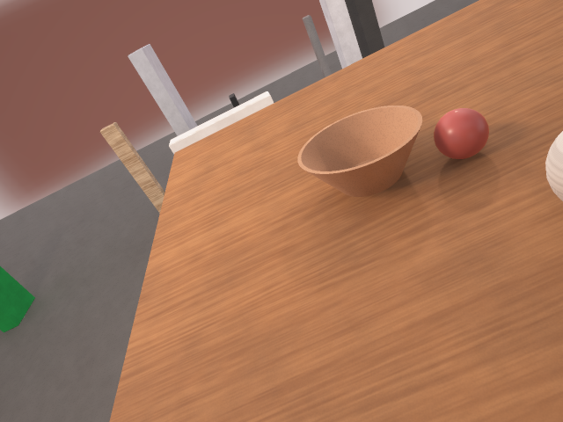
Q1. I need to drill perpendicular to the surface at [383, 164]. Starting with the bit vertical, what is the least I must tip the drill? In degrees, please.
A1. 59

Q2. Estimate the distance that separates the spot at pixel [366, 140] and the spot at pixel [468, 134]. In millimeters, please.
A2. 99

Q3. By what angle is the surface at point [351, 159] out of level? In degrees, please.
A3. 59

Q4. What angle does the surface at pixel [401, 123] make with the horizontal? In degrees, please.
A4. 59

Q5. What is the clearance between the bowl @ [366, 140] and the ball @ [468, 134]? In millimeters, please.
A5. 13

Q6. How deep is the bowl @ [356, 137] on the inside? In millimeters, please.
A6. 39

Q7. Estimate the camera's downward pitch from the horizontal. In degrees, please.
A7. 30

